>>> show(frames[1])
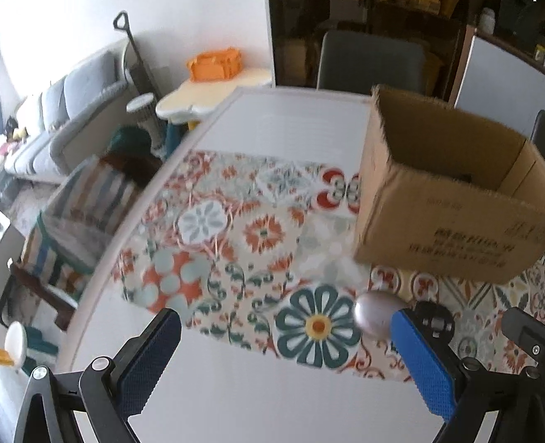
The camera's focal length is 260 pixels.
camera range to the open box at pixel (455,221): 18.0 cm
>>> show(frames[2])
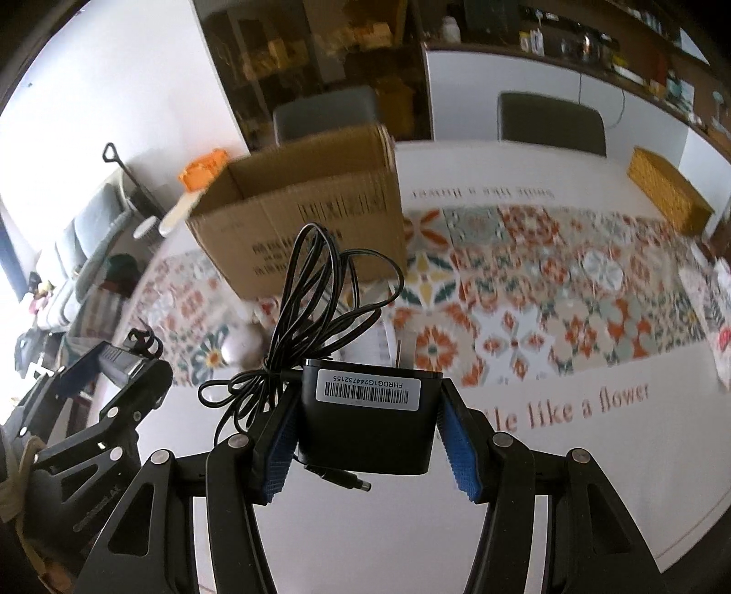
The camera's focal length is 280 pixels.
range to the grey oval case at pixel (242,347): 29.9 cm
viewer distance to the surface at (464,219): 39.3 cm
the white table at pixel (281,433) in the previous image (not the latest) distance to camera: 17.8 cm
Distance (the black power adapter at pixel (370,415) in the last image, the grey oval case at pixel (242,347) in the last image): 25.2 cm
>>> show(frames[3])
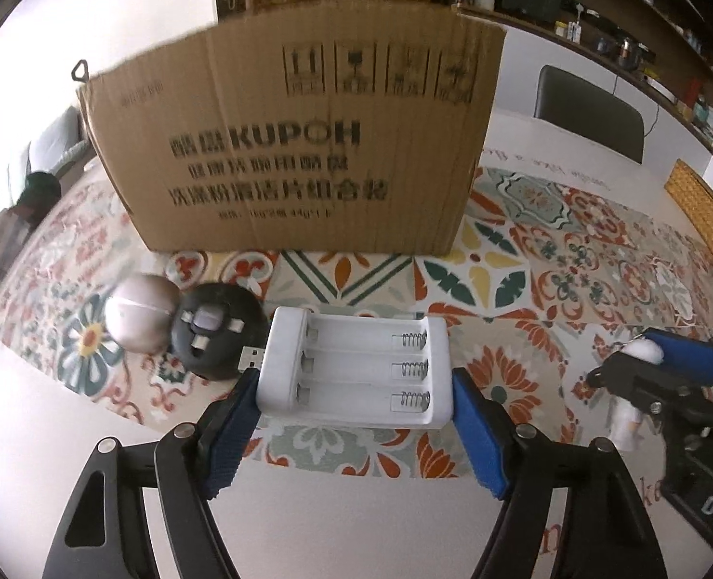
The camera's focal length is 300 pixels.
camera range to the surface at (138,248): 20.6 cm
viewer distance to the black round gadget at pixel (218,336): 12.8 cm
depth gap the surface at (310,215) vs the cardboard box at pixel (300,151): 3.6 cm
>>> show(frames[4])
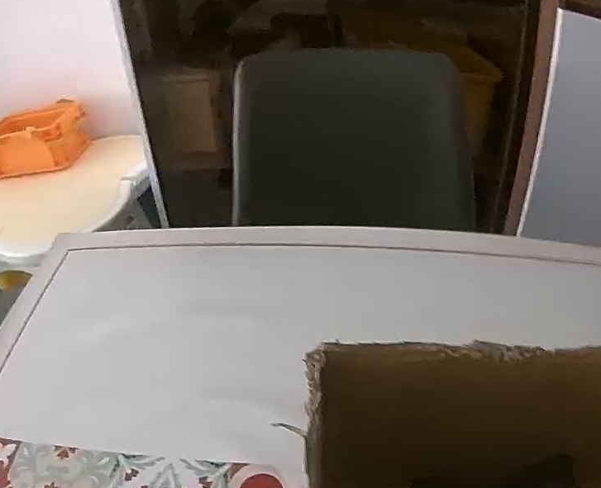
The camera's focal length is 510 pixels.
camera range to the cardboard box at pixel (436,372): 22.2 cm
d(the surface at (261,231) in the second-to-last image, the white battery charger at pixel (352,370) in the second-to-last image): 11.2 cm
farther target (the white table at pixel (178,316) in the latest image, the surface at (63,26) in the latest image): the surface at (63,26) in the latest image
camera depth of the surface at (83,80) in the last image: 137.3 cm
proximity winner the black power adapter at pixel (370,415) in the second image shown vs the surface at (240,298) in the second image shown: the black power adapter at pixel (370,415) in the second image shown
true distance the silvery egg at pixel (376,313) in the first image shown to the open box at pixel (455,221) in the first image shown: 11.4 cm
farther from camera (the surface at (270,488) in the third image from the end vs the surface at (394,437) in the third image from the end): the surface at (394,437) in the third image from the end
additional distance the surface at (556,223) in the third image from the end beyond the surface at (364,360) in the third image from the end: 8.1 cm
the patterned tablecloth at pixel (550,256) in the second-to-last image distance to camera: 20.0 cm
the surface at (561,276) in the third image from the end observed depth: 30.7 cm
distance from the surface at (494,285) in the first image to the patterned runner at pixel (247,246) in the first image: 33.7 cm
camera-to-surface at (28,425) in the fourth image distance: 36.1 cm
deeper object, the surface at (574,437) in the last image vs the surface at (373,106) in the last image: the surface at (373,106) in the last image
